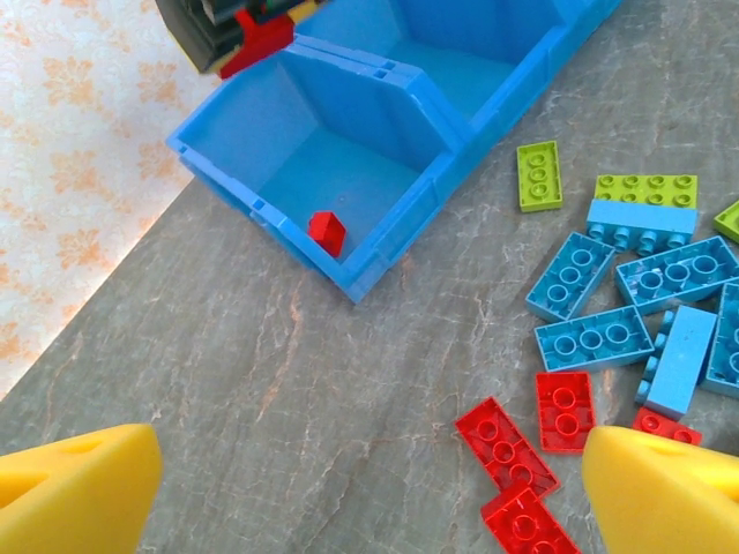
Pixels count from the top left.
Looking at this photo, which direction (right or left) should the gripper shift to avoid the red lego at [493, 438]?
Left.
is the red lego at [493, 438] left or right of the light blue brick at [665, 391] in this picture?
Left.
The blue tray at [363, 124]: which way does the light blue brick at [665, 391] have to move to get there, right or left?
Left.
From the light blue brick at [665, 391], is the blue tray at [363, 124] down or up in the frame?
Up.
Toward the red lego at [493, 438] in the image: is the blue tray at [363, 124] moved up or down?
Down.
